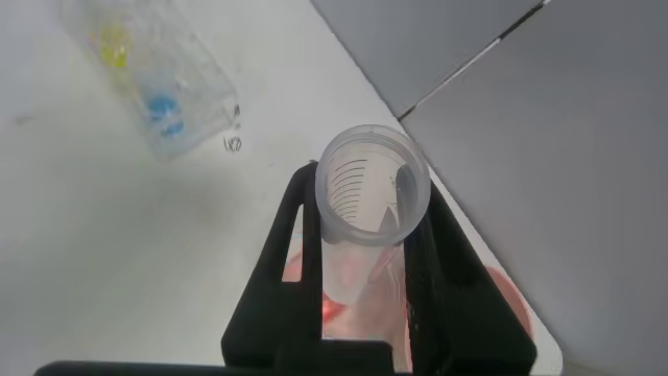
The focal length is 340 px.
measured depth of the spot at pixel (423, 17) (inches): 13
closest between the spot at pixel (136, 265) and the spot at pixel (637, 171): spot at pixel (637, 171)
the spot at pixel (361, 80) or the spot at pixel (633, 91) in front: spot at pixel (633, 91)
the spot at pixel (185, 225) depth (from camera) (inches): 13
